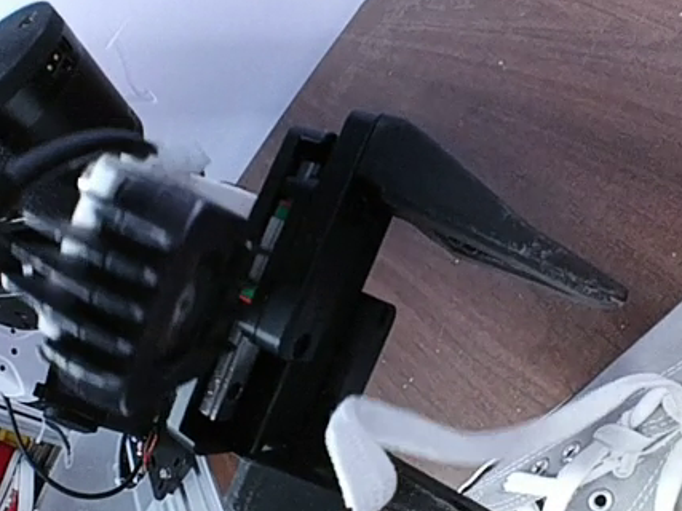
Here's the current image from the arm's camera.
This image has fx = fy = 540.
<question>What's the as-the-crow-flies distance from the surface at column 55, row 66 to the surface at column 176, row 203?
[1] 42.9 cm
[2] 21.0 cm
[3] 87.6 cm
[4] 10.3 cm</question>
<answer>4</answer>
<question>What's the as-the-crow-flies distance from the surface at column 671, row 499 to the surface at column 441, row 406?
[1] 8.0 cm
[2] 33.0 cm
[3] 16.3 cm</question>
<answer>3</answer>
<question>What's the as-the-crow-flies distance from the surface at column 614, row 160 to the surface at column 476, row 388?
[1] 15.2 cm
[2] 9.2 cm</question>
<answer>1</answer>
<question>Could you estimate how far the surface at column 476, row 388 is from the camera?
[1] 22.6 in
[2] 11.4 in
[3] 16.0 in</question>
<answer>2</answer>
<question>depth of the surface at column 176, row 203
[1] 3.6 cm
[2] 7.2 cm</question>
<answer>2</answer>
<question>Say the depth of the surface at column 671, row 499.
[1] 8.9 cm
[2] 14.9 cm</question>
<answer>2</answer>
